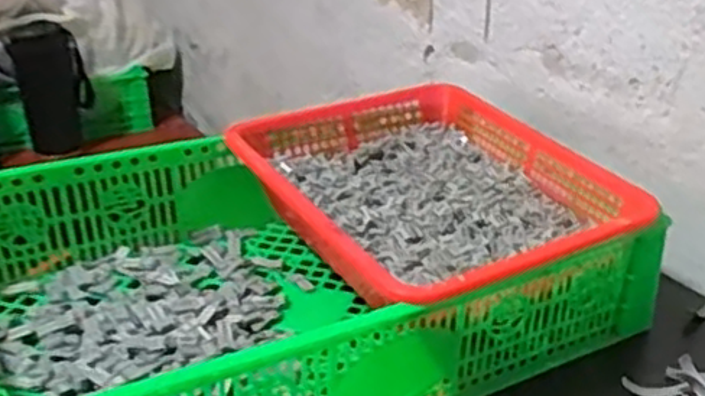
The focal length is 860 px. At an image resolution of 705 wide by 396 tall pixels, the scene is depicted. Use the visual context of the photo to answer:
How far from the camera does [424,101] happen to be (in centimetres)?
81.5

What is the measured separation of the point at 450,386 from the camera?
0.58 m

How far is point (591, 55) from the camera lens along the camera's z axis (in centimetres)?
76.6

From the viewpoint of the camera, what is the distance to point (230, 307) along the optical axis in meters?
0.64

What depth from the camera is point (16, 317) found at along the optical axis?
0.64m

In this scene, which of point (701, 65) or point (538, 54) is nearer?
point (701, 65)

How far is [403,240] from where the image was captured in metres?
0.69

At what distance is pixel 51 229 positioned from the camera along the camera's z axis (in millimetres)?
689

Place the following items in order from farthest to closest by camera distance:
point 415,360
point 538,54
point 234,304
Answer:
point 538,54
point 234,304
point 415,360

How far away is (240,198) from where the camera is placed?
75.6 centimetres

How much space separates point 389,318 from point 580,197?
0.25m

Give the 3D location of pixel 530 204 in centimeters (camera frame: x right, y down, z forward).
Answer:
(14.5, 0.5, 68.9)

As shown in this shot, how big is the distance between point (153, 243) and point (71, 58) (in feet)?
2.47

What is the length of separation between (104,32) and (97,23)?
0.106ft

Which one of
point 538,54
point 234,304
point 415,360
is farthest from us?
point 538,54

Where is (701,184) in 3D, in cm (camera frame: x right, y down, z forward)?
(29.7, -1.3, 70.1)

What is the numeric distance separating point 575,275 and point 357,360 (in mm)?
176

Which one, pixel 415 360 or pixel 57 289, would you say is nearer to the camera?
pixel 415 360

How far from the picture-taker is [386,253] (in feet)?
2.22

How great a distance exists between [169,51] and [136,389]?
1126 millimetres

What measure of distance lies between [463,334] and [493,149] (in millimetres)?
240

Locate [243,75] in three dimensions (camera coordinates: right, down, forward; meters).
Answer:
(-0.169, -0.196, 1.474)
